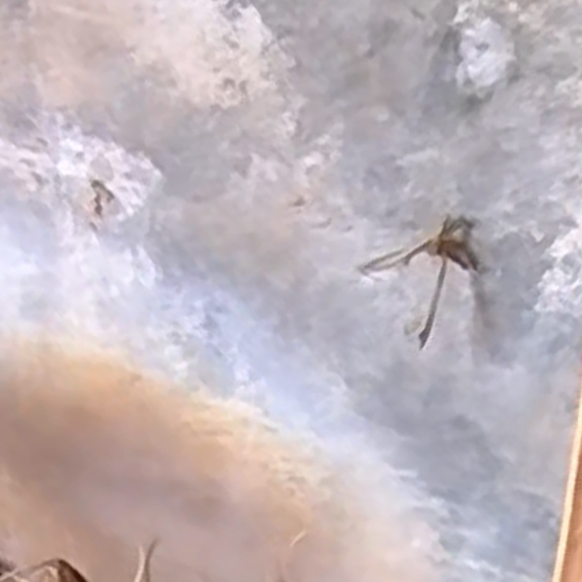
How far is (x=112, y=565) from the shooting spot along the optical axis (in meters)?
1.052

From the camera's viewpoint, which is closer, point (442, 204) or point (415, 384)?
point (442, 204)

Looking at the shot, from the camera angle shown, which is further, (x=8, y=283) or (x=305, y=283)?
(x=8, y=283)

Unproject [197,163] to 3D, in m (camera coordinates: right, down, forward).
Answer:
(-0.069, -0.093, 0.750)

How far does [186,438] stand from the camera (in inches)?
35.73

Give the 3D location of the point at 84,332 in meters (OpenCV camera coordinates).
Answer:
(-0.182, 0.037, 0.889)

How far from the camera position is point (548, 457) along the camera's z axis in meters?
0.766

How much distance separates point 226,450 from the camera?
893mm

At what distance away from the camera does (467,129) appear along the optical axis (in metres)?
0.660

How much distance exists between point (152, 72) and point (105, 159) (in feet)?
0.288

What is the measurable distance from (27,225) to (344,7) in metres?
0.350

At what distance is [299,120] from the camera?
70.2 centimetres

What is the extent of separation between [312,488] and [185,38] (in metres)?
0.396

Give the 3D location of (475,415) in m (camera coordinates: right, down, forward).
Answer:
(0.137, 0.093, 0.771)

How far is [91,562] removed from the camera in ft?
3.480

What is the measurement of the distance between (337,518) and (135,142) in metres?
0.367

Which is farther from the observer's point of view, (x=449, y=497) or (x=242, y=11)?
(x=449, y=497)

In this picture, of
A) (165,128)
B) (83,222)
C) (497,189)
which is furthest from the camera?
(83,222)

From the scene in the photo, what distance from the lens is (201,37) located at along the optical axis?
0.699 m

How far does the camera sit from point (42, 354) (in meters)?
0.942

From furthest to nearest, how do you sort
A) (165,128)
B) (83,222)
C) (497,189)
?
1. (83,222)
2. (165,128)
3. (497,189)

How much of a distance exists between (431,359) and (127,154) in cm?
27.5

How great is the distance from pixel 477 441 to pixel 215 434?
0.768 feet
